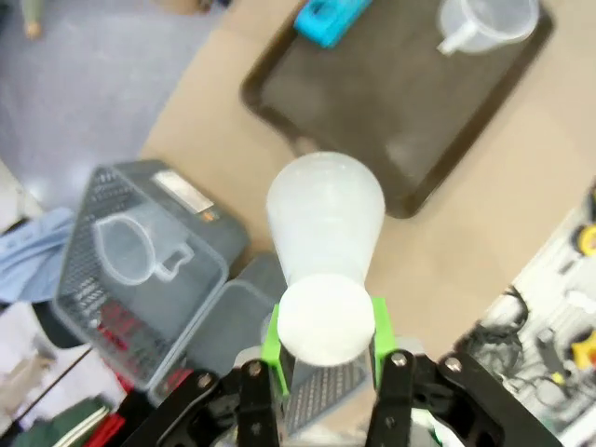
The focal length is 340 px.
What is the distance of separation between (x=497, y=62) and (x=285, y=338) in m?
0.454

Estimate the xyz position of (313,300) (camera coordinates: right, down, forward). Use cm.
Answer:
(0.4, 2.5, 11.8)

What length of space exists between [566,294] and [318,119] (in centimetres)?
66.4

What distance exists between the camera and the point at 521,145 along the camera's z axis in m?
0.399

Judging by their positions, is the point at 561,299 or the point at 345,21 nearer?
the point at 345,21

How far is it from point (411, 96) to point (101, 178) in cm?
41.9

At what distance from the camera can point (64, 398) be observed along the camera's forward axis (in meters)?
2.231

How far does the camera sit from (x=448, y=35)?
35.4 centimetres

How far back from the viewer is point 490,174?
16.54 inches

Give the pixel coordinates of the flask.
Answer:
[326,224]

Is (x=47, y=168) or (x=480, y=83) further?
(x=47, y=168)

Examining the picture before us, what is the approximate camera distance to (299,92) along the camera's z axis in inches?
16.75

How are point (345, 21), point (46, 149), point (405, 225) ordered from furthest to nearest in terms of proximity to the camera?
point (46, 149)
point (405, 225)
point (345, 21)

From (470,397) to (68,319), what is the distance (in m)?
0.602

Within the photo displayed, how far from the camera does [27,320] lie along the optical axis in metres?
2.012

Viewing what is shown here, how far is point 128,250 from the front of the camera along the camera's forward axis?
461 millimetres

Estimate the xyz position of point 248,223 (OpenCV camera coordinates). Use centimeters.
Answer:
(-7.8, -0.7, 49.7)

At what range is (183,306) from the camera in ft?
1.815
